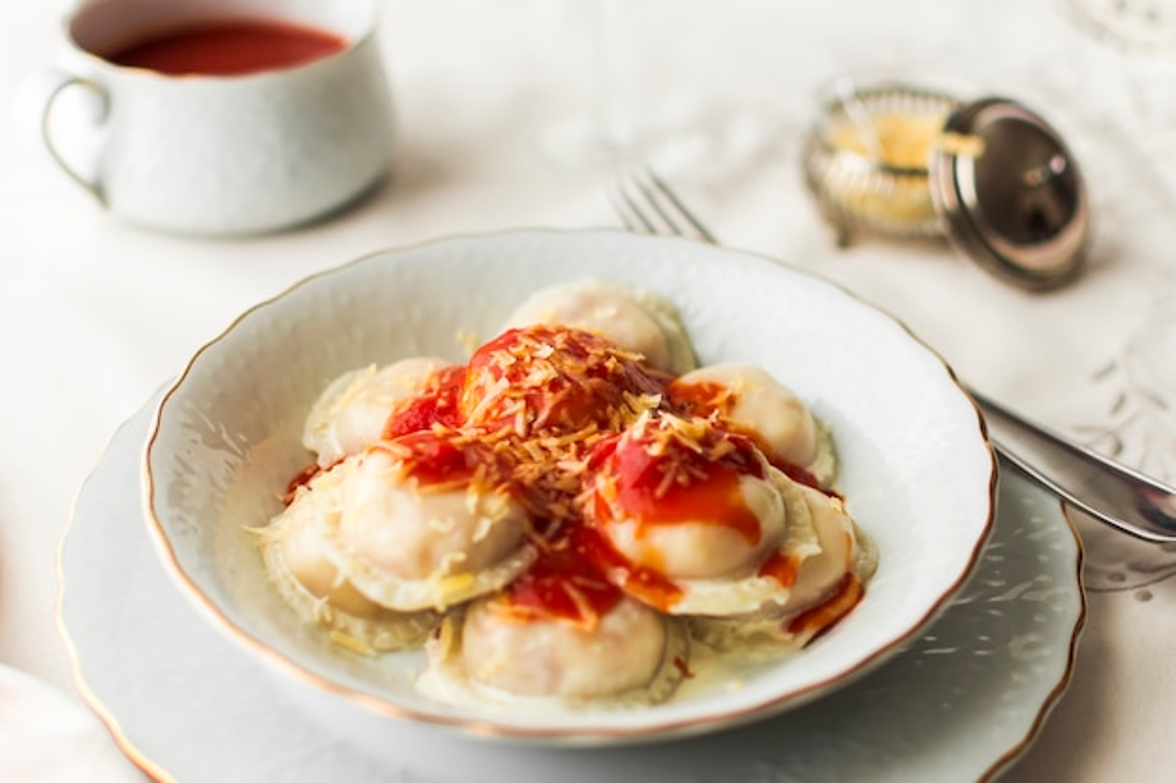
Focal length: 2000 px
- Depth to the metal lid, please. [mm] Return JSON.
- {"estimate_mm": 641}
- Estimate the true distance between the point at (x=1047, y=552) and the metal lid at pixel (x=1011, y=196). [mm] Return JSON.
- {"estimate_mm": 182}
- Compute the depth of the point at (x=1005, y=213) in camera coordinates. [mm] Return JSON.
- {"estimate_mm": 641}
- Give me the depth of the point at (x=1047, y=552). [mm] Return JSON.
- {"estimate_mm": 493}
